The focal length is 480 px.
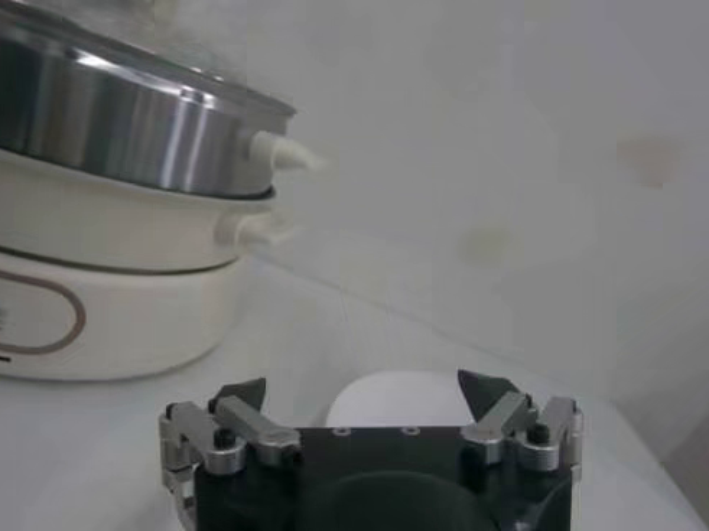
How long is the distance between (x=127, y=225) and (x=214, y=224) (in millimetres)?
59

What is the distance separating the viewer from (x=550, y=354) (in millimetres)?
679

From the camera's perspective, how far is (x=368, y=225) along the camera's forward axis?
2.251 feet

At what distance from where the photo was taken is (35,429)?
0.902 feet

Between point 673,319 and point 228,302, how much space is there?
0.586 metres

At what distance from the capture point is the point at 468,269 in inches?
26.56

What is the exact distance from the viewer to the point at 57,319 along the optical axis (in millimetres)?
291

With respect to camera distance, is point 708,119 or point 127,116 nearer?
point 127,116

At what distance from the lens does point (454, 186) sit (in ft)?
2.148

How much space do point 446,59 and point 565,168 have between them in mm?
209

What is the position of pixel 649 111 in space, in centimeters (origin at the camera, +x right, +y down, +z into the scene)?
(36.4, -19.0, 59.6)

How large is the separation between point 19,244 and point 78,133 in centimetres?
7.6

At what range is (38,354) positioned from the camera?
29.4 centimetres

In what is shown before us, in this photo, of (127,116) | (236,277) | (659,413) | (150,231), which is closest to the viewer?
(127,116)

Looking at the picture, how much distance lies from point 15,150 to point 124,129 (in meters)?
0.057

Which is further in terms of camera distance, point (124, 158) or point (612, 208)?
point (612, 208)

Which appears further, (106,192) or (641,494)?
(641,494)

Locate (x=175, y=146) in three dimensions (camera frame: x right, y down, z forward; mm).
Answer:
(-109, -72, 288)

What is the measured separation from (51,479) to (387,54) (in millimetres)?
593

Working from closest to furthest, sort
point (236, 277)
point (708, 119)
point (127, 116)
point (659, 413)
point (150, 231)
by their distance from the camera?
point (127, 116)
point (150, 231)
point (236, 277)
point (708, 119)
point (659, 413)

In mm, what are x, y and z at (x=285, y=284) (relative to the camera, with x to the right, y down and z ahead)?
(-96, 27, 652)

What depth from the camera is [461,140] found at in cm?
64.2

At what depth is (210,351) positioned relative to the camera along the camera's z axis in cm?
42.8
